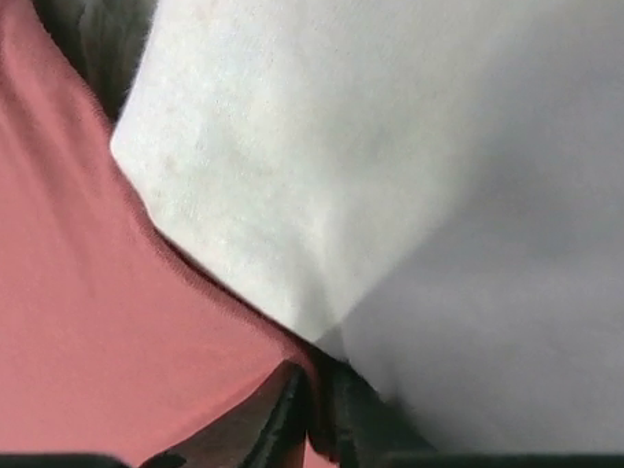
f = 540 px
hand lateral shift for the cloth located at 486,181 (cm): right by 3.4
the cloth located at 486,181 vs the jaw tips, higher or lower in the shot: higher
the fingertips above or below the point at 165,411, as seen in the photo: above
